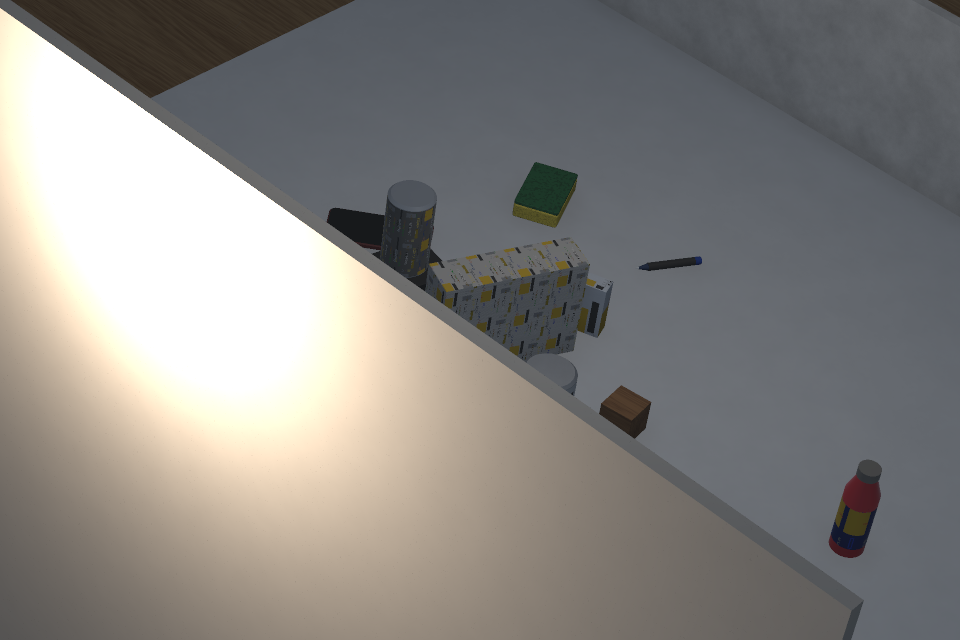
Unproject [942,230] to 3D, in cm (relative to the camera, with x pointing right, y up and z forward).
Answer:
(69.7, 13.5, 364.5)

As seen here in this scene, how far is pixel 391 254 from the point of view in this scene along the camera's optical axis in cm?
323.7

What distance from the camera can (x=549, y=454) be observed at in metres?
2.48

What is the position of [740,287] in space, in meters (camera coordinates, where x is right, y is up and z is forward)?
(0.376, 0.047, 3.485)

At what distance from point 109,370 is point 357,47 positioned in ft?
3.23

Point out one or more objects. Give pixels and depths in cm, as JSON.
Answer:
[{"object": "bottle", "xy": [856, 511], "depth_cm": 304.2}, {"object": "box", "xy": [517, 294], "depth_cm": 321.5}]

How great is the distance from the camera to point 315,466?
2788 millimetres

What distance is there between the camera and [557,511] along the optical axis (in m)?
2.51

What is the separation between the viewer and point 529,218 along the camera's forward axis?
354.1 cm

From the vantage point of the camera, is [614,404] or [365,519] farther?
[614,404]

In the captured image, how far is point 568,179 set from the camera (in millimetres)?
3583

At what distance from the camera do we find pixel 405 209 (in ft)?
10.44

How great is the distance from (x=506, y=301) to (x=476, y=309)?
0.04 meters

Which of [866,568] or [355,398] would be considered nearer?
[355,398]

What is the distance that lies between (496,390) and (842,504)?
0.74 m

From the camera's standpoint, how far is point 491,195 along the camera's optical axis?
140.96 inches

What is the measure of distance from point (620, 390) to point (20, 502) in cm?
84.7

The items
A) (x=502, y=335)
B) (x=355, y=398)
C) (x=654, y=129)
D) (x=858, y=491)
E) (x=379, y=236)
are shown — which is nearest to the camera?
(x=355, y=398)
